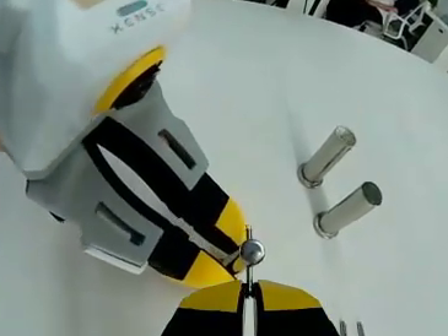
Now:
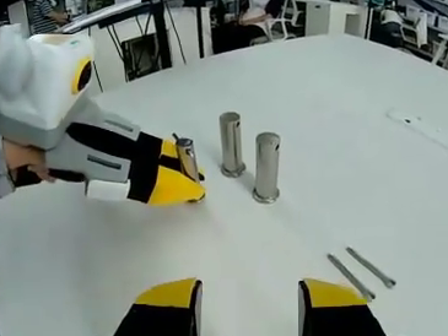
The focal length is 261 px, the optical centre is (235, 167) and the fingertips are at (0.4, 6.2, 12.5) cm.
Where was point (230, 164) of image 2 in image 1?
[311, 172]
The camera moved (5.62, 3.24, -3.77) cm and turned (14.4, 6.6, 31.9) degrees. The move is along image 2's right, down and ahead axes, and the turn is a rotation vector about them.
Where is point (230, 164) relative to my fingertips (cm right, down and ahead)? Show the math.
In image 1: (311, 172)
Lens distortion: small
With the camera's turn undone = (311, 172) rotated by (-14.4, -6.6, -31.9) degrees = (291, 202)
Shift in x = 291 - 230 = 61 px
Pixels from centre = 291 - 235 = 56 px
Depth = (focal length * move right - pixels from centre * move ahead) / shift = (261 * 5.62 - 56 * (-3.77)) / 61 = (1466.82 - (-211.12)) / 61 = 1677.94 / 61 = 27.5 cm
Right of the camera = (x - centre x) * depth / focal length = (230 - 235) * 27.5 / 261 = -0.5 cm
Down from the camera = (y - centre y) * depth / focal length = (164 - 167) * 27.5 / 261 = -0.3 cm
From the fingertips = (right, down, depth) - fingertips = (-0.5, -0.3, 27.5) - (0.4, 6.2, 12.5) = (-0.9, -6.5, 15.0) cm
Would closing now pinch that exact spot? no
